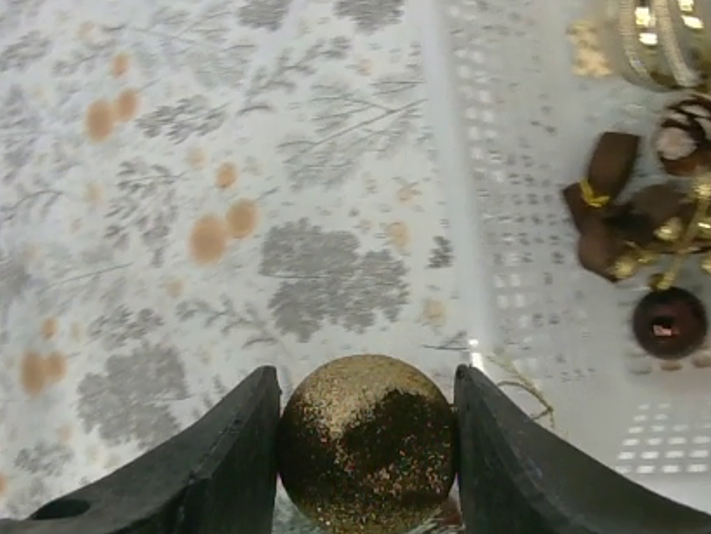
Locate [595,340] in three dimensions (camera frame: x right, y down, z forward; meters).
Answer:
(0.137, 0.042, 0.383)

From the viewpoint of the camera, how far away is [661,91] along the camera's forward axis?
32.9 cm

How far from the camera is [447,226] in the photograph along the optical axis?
1.437 feet

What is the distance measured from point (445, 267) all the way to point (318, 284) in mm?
102

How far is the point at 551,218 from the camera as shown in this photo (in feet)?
1.308

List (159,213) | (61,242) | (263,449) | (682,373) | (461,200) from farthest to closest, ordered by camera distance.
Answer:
(61,242), (159,213), (682,373), (461,200), (263,449)

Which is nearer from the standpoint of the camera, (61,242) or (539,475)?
(539,475)

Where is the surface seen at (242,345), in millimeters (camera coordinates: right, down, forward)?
(-88, 61, 534)

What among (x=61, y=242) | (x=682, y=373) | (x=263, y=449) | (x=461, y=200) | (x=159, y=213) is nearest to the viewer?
(x=263, y=449)

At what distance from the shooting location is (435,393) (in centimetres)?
13.6

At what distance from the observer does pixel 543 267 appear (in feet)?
1.315

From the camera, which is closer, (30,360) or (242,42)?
(242,42)

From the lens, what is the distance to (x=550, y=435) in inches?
3.87

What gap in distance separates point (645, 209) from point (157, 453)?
0.299 metres

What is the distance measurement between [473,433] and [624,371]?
307mm

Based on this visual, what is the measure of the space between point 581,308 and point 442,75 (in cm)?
15.8

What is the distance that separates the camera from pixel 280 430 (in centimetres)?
13.3

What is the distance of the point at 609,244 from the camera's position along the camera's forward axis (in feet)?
1.116

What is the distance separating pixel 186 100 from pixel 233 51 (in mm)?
61

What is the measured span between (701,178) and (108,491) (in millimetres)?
315

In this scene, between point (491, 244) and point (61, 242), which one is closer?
point (491, 244)

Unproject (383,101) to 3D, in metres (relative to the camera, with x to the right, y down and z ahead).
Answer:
(0.019, -0.112, 0.468)

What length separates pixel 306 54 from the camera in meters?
0.506
